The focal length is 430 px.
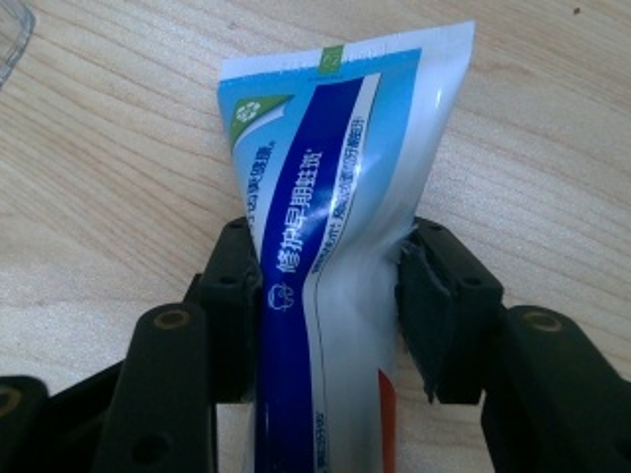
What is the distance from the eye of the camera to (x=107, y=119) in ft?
0.366

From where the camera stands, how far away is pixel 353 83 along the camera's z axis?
80mm

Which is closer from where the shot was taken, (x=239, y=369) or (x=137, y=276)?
(x=239, y=369)

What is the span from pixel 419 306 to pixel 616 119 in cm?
8.7

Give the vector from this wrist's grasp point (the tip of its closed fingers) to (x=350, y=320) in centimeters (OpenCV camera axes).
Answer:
(0.2, 0.8, -3.7)

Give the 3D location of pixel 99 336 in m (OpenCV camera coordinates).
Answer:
(-0.056, 0.026, 0.108)

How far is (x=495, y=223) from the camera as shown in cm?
11.7

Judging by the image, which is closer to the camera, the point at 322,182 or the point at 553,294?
the point at 322,182

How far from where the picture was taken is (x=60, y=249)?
0.109 metres

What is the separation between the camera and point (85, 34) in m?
0.113

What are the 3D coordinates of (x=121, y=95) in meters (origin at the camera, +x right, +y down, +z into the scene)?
(-0.052, -0.038, 0.112)

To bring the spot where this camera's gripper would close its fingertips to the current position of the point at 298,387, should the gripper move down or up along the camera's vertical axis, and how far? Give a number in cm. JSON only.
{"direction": "down", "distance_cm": 1.9}

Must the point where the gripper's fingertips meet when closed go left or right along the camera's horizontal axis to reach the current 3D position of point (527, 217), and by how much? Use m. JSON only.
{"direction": "right", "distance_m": 0.053}

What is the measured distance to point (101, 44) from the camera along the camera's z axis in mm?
113

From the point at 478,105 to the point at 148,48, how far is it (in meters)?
0.091

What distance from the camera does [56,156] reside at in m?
0.110

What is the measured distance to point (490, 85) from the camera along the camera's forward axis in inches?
4.68

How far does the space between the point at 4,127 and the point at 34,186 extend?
0.018m

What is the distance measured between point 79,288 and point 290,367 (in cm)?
6.8

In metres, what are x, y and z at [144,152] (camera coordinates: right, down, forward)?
(-0.045, -0.022, 0.112)

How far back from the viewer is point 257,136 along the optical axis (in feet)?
0.266

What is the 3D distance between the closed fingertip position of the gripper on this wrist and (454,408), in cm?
5.0

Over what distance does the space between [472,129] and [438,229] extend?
0.042 m
